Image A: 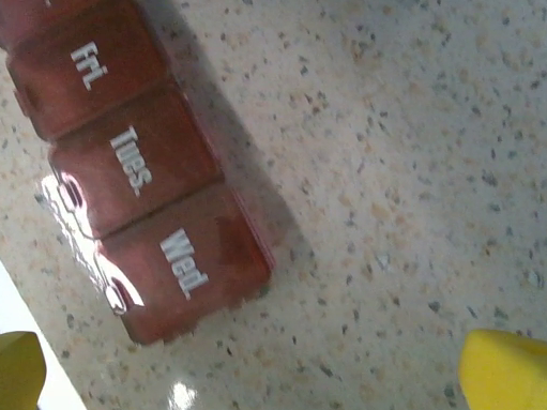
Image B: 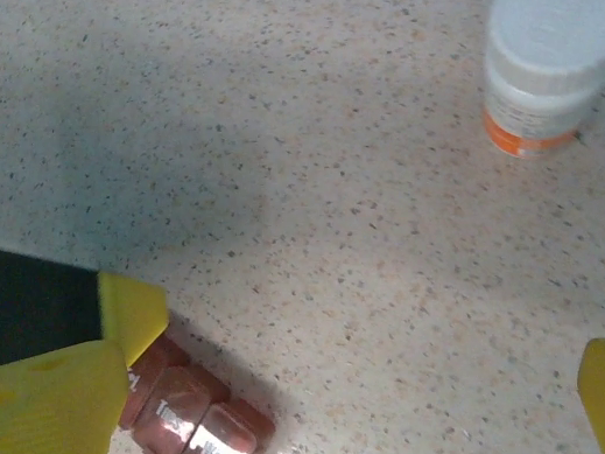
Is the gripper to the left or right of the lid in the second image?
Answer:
left
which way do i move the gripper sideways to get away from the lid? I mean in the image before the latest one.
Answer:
right
